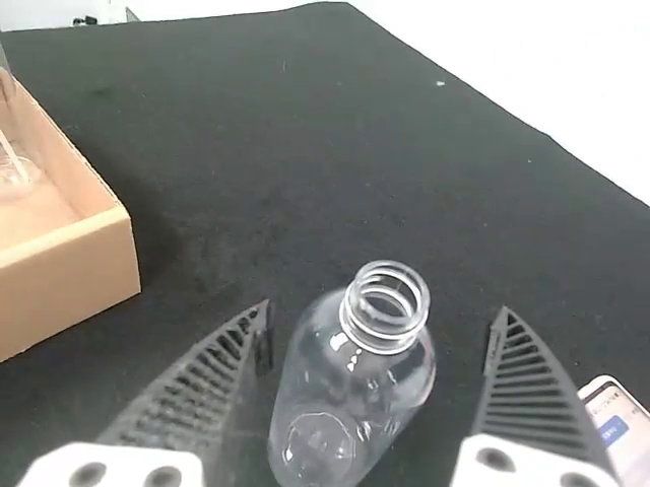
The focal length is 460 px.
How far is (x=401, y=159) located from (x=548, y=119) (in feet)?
0.565

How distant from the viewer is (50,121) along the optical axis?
0.663ft

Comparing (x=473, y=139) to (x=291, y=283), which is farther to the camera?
(x=473, y=139)

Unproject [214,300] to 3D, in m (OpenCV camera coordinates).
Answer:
(-0.049, 0.029, 0.215)

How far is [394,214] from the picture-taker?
275mm

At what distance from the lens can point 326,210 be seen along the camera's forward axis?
267 millimetres

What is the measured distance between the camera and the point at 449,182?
0.304 meters

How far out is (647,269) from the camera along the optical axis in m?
0.278

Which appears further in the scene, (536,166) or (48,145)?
(536,166)

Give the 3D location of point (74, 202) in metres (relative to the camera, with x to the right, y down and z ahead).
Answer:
(-0.118, -0.017, 0.223)

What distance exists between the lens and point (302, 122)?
1.048 ft

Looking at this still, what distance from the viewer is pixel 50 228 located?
0.726 ft

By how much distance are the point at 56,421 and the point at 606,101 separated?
0.432 m

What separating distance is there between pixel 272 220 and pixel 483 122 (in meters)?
0.204

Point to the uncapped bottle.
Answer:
(354, 390)

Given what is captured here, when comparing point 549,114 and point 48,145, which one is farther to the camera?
point 549,114

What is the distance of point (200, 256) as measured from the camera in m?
0.230

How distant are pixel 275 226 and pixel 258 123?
0.094 meters
